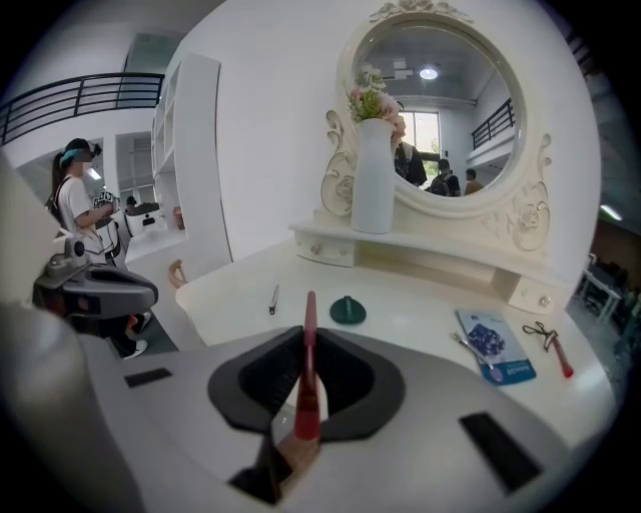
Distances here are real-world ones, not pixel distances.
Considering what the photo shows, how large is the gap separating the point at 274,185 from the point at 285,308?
0.506 m

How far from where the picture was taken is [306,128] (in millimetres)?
409

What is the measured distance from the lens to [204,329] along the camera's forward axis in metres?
0.191

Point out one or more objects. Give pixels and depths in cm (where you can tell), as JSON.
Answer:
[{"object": "thin dark-red stick", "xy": [307, 354], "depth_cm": 9.7}, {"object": "oval mirror", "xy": [436, 121]}]

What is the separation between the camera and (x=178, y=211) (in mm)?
893

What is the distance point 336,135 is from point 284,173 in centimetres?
24.3

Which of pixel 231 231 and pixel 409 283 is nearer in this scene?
pixel 409 283

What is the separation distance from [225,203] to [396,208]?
2.908ft

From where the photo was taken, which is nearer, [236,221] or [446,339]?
[446,339]

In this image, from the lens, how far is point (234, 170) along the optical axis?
0.665 meters

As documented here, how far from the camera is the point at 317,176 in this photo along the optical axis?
459 mm

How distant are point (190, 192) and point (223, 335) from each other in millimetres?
847

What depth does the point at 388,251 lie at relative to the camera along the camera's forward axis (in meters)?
0.395

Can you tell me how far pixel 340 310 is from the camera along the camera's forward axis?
0.224 meters

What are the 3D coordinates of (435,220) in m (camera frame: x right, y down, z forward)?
(0.295, -0.088, 0.309)

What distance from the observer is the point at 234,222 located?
32.05 inches

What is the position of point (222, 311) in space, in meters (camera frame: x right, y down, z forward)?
(-0.159, 0.094, 0.230)

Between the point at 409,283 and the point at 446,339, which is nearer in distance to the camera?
the point at 446,339
